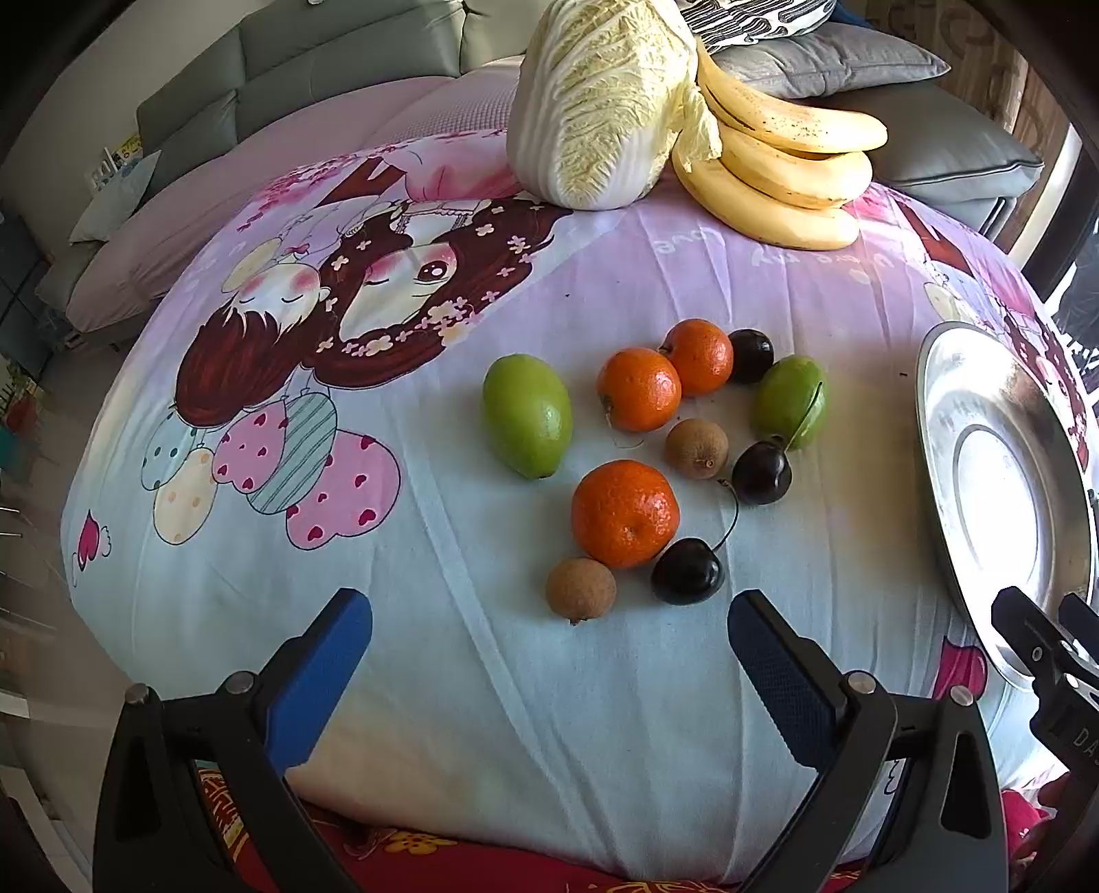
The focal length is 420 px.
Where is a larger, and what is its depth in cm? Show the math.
Location: (527, 414)
Opposite edges: (520, 354), (536, 478)
Apparent size = sqrt((536 - 520)^2 + (478 - 354)^2) = 125 px
Actual size: about 5.3 cm
Depth = focal length * actual size / apparent size = 420 * 5.3 / 125 = 17.8 cm
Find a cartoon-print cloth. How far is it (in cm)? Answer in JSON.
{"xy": [619, 687], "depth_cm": 14.4}
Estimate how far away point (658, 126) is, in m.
0.18
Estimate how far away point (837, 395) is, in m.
0.18
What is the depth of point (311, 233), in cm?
27.4
